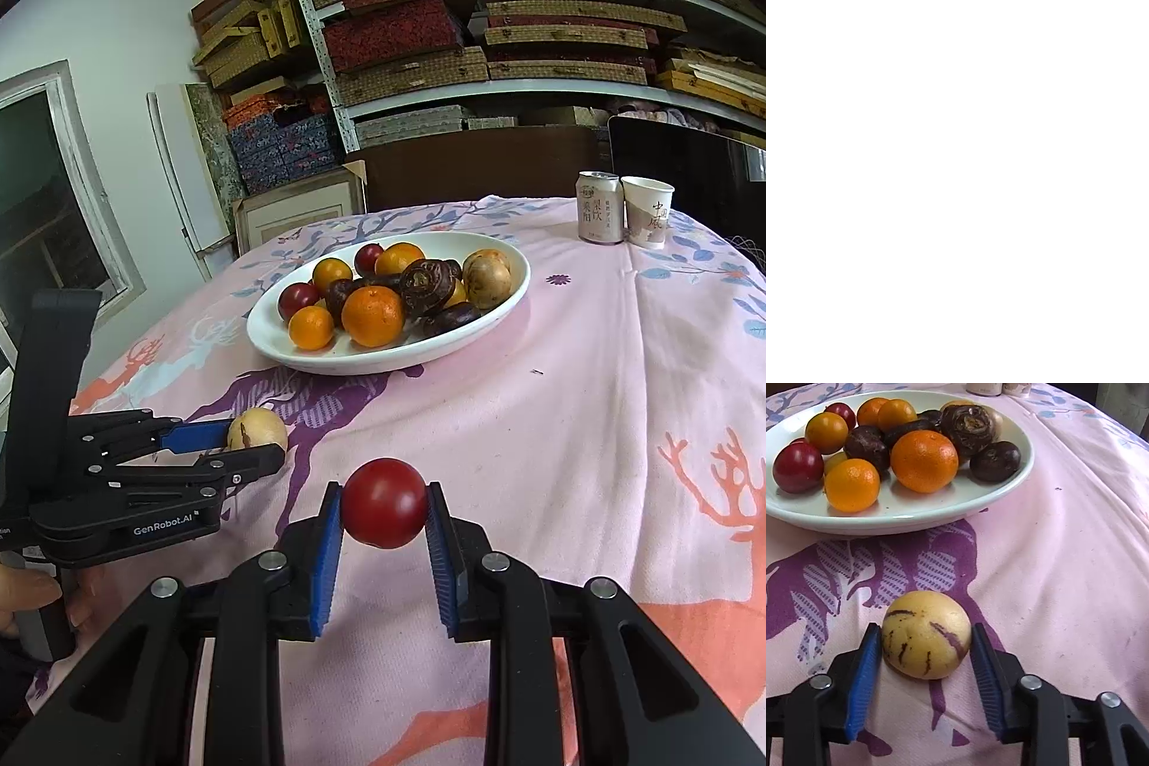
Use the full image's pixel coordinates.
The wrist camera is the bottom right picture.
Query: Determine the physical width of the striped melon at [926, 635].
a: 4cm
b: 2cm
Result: a
